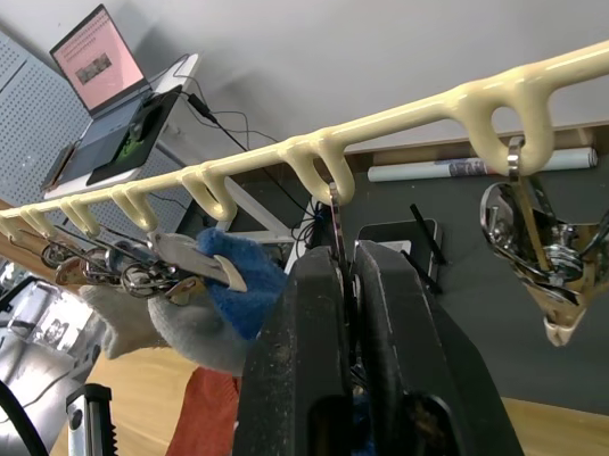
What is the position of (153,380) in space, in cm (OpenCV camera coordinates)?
(-17.0, 17.1, 50.5)

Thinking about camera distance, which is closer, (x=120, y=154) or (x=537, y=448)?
(x=537, y=448)

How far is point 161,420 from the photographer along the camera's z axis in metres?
0.461

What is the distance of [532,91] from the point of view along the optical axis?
0.268 feet

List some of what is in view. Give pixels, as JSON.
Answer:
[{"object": "grey sock", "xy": [156, 322]}]

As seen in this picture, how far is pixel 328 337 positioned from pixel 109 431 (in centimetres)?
11.9

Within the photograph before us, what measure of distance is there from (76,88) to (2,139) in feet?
1.263

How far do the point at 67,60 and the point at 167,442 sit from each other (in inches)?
51.11

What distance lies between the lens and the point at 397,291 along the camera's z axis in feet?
0.249

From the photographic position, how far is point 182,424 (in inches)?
17.30

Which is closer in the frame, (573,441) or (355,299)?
(355,299)

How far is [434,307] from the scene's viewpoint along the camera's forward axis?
0.073 meters

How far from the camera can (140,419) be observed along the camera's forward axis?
0.481 meters

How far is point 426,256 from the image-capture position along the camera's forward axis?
1.142 metres

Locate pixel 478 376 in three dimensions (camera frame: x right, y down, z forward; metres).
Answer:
(0.025, 0.021, 0.064)

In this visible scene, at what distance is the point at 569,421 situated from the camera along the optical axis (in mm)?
264

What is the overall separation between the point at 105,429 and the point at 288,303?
0.363 ft

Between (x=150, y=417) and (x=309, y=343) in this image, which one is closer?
(x=309, y=343)
